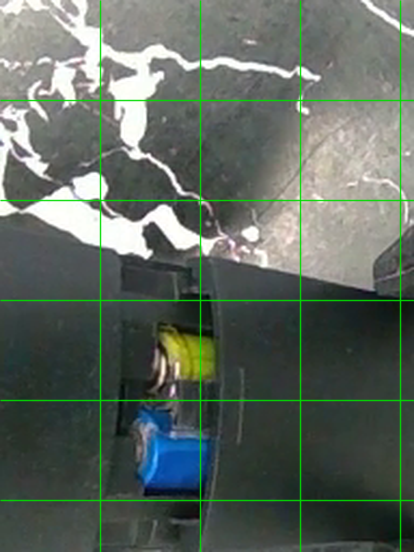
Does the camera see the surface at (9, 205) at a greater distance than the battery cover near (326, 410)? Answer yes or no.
Yes.
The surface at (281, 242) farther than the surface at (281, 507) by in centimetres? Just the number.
12.8
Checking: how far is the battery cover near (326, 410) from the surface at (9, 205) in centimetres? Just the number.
13.3
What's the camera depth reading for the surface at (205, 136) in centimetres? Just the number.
24.3
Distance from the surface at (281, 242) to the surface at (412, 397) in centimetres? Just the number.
11.8
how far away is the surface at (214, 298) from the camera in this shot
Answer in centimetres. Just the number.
12.5
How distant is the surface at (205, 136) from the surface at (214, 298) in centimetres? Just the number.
12.4
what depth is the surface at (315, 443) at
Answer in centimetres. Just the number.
12.7
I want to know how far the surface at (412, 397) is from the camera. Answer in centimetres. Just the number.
13.9
